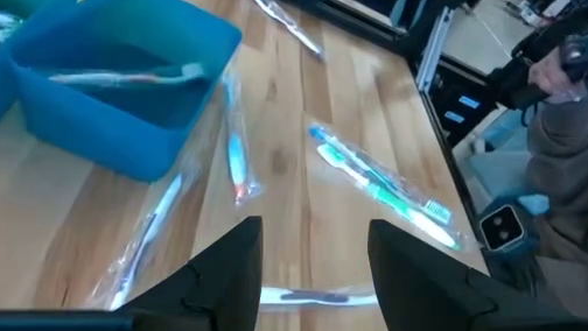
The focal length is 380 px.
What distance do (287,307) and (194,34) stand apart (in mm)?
283

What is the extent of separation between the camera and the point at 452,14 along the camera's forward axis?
66.6 cm

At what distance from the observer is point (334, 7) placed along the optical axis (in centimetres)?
70.0

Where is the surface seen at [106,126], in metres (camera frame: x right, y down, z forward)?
(-0.126, -0.026, 0.249)

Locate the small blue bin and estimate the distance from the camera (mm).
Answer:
[127,78], 319 mm

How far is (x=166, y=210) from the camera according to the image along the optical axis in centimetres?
28.1

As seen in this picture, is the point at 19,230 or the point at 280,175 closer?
the point at 19,230

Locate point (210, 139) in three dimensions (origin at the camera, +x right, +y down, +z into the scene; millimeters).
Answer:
(-79, -25, 354)

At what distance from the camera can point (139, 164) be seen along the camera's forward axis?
10.73 inches

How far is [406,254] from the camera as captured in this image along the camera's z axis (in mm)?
80

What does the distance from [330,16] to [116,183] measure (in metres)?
0.523

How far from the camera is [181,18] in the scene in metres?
0.381

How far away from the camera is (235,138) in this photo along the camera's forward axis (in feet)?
1.204

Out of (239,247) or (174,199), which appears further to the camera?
(174,199)

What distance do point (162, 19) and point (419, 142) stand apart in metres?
0.362

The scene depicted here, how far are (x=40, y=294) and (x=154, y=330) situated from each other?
0.223m

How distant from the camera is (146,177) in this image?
0.931 ft
